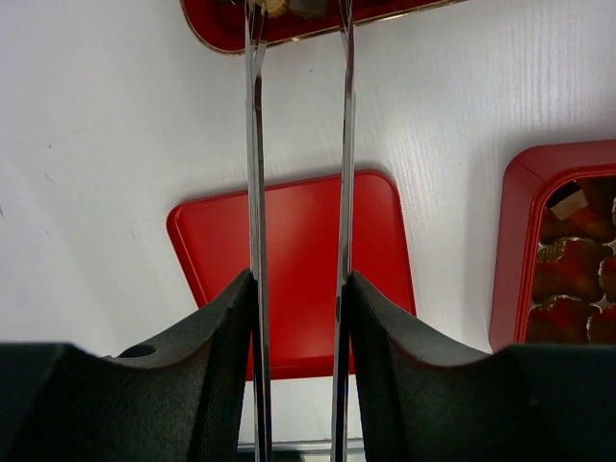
(1) Is the small red tray at (208, 228) positioned less than 39 cm from the arm's fingertips?
Solution: Yes.
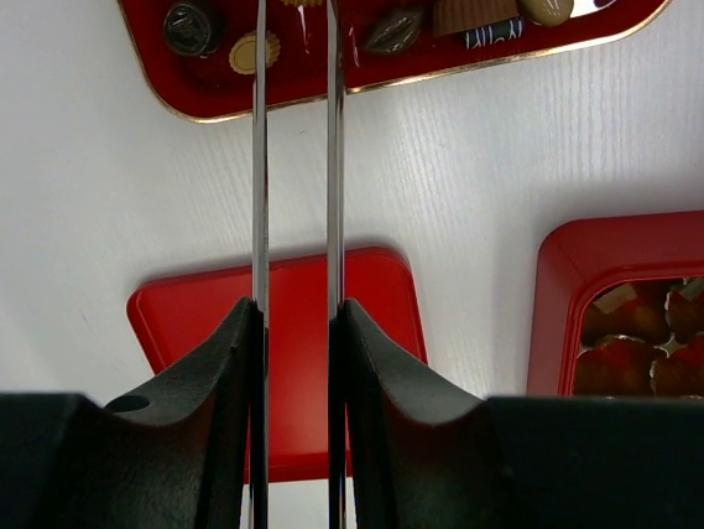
(2) Is the shallow red tray at (589, 255) positioned less than 30 cm from the arm's fingertips?
Solution: Yes.
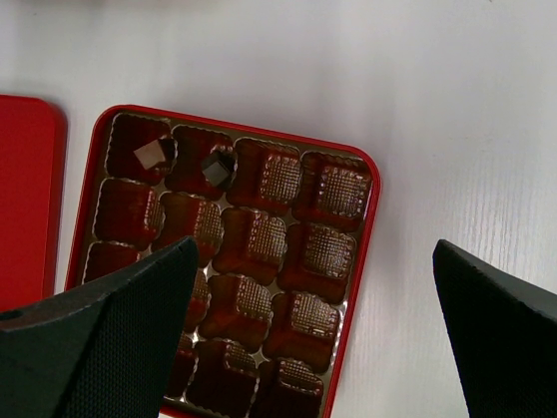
(3) Is the red tray at (282, 231) positioned less than 7.9 cm from the arm's fingertips?
Solution: No.
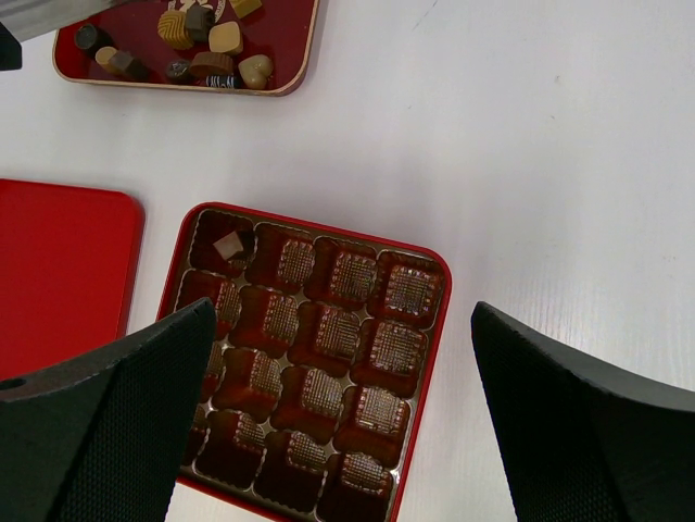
(4) Is the lid at (68, 238) positioned less than 20 cm from the arm's fingertips?
Solution: No.
